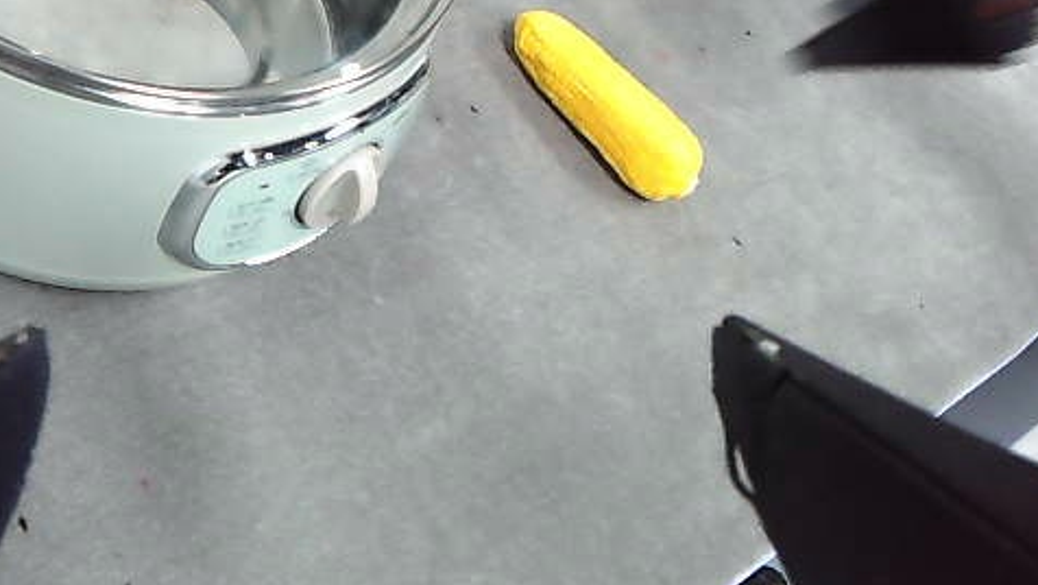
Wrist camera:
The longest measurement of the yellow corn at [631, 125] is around 13.6 cm.
